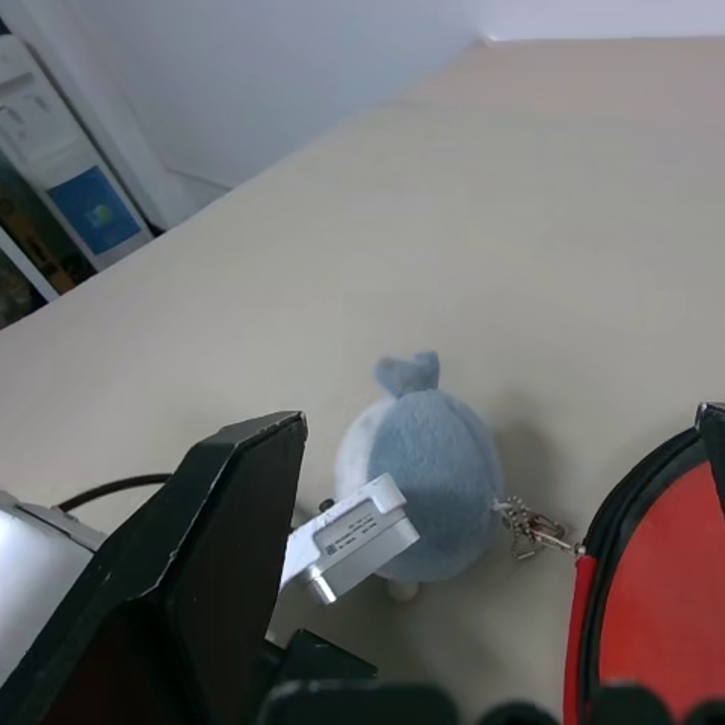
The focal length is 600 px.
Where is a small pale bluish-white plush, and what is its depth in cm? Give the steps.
Location: (419, 437)
Edges: (378, 401), (469, 565)
Size in pixels = sqrt((469 - 378)^2 + (565 - 401)^2) = 188 px
Physical size ≈ 7.1 cm
Distance from the camera = focal length * physical size / size in pixels = 600 * 7.1 / 188 = 22.7 cm
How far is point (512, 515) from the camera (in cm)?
25.0
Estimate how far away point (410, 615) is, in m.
0.235
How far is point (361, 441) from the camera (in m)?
0.229
